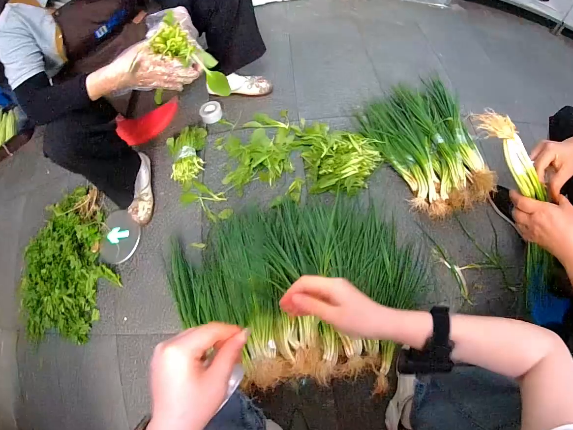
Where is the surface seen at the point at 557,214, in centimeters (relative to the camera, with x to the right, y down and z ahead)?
(39.2, -1.4, 30.9)

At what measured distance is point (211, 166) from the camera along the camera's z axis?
91.5 cm

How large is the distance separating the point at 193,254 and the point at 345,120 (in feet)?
2.026

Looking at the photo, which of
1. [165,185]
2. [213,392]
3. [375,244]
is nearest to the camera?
[213,392]

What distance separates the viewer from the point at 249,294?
2.175ft

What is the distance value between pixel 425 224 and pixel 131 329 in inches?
35.59

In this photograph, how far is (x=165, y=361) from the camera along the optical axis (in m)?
0.196

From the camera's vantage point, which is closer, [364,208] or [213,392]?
[213,392]

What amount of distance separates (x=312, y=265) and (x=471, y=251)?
481 mm

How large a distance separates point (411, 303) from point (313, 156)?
18.72 inches

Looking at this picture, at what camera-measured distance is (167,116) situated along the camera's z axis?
3.332 feet

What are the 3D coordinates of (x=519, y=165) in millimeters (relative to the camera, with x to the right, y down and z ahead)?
(331, -83, 338)

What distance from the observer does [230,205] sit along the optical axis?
2.790 feet

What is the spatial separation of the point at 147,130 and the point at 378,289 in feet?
2.980

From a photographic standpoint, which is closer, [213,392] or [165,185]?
[213,392]

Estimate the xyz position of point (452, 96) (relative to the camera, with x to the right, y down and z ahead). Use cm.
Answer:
(57.6, -44.5, 90.8)

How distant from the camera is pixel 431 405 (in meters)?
0.435

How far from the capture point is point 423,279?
0.728 m

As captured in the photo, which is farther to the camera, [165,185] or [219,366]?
[165,185]

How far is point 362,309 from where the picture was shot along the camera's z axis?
304 millimetres

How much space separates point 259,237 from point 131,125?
0.648m

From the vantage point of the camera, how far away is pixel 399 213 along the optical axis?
2.615 feet

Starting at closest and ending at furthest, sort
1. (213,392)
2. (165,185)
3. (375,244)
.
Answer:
(213,392), (375,244), (165,185)
